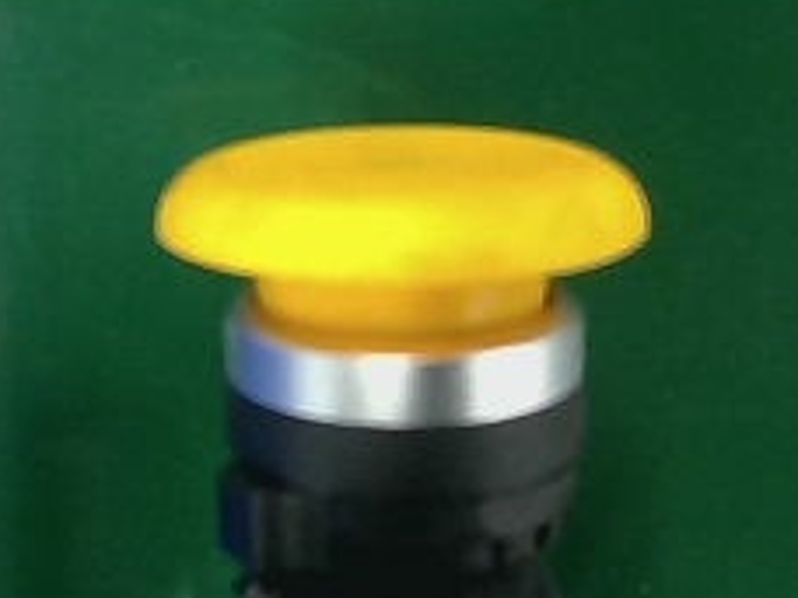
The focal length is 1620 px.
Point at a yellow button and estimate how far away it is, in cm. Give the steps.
Position in the image: (411, 236)
Opposite edges: (162, 237), (642, 237)
Size in the image = 642 − 162 = 480 px
Real size ≈ 3.8 cm
Depth = focal length × real size / size in the image = 1620 × 3.8 / 480 = 12.8 cm
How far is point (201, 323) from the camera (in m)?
0.18
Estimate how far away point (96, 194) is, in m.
0.17
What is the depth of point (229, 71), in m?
0.17
